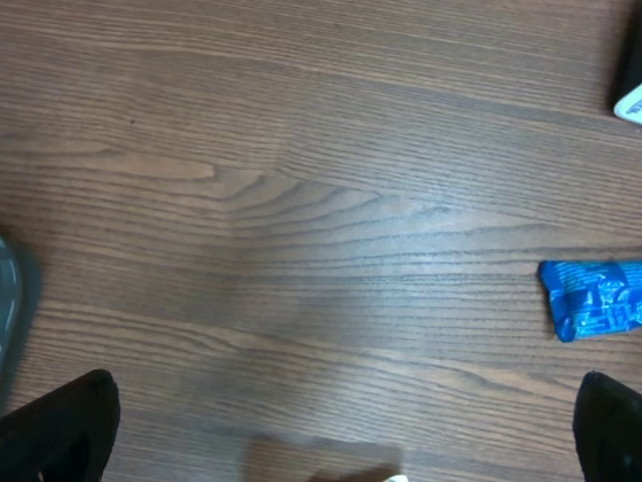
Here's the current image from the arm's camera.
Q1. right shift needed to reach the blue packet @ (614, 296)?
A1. yes

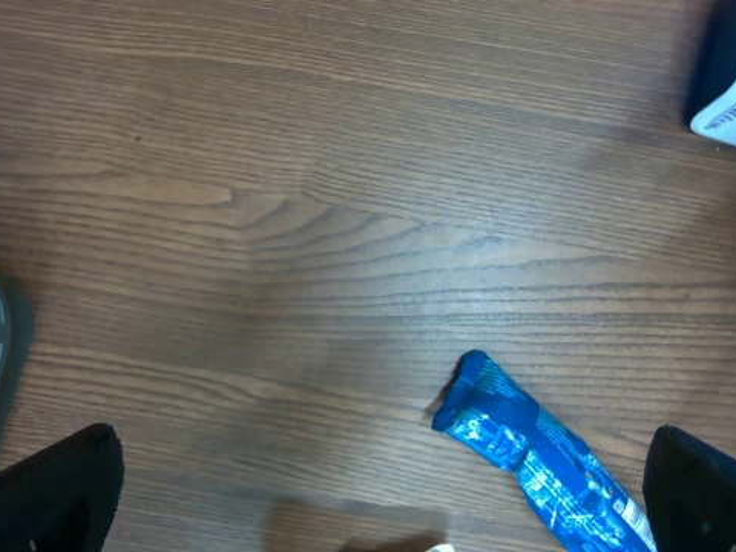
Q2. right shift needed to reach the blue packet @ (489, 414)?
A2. yes

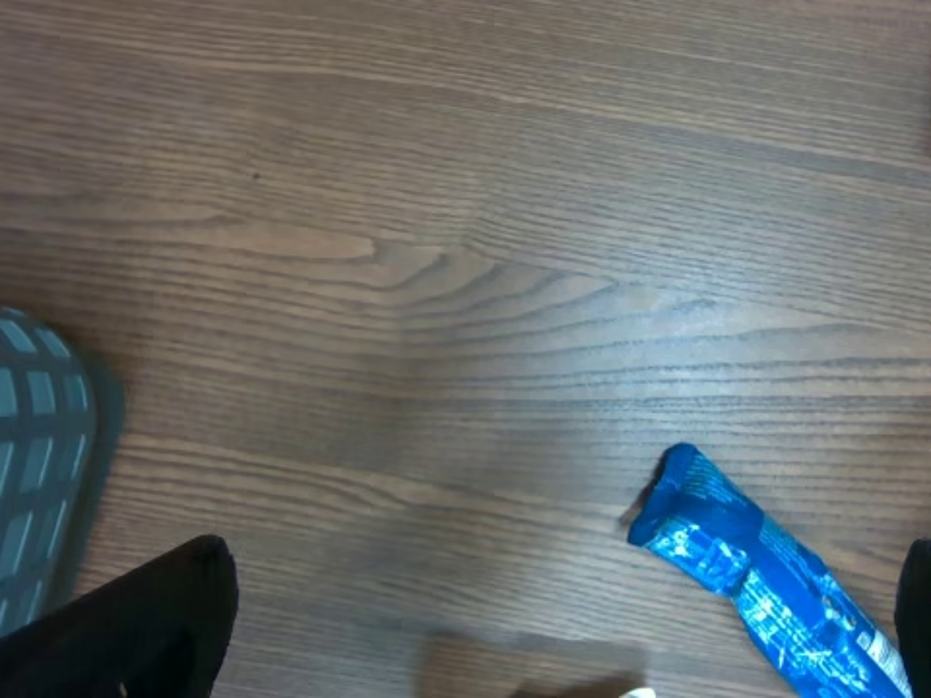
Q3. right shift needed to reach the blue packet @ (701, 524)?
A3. yes

